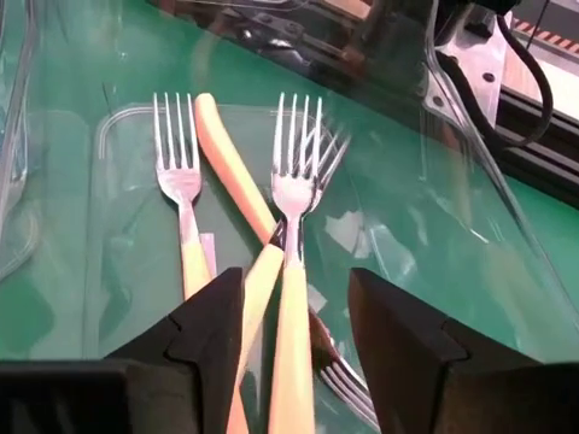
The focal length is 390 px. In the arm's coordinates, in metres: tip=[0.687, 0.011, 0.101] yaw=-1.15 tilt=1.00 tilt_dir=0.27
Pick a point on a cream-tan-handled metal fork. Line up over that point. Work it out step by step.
Cream-tan-handled metal fork: pixel (292, 408)
Spot straight below the gripper: (244, 358)
Gap right in the picture ≈ 0.014 m
Gap up in the picture ≈ -0.023 m
Picture right, in the arm's axes = (cos(yaw), sin(yaw)) = (cos(-1.15), sin(-1.15)) = (0.408, -0.913)
Picture up, in the arm's axes = (-sin(yaw), cos(yaw)) = (0.913, 0.408)
Move = gap right · picture right + gap up · picture up = 0.014 · (0.408, -0.913) + (-0.023) · (0.913, 0.408) = (-0.015, -0.022) m
New position = tip + move = (0.687, 0.011) + (-0.015, -0.022) = (0.672, -0.011) m
Length of the move = √((-0.015)² + (-0.022)²) = 0.027 m
Lined up to begin with (within 0.02 m)? 0.027 ≥ 0.02, so no
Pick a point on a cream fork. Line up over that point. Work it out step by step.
Cream fork: pixel (179, 179)
Spot straight below the gripper: (244, 358)
Gap right in the picture ≈ -0.038 m
Gap up in the picture ≈ 0.094 m
Picture right, in the arm's axes = (cos(yaw), sin(yaw)) = (cos(-1.15), sin(-1.15)) = (0.408, -0.913)
Picture up, in the arm's axes = (-sin(yaw), cos(yaw)) = (0.913, 0.408)
Move = gap right · picture right + gap up · picture up = -0.038 · (0.408, -0.913) + 0.094 · (0.913, 0.408) = (0.070, 0.073) m
New position = tip + move = (0.687, 0.011) + (0.070, 0.073) = (0.757, 0.084) m
Length of the move = √(0.070² + 0.073²) = 0.101 m
Lined up to begin with (within 0.02 m)? 0.101 ≥ 0.02, so no
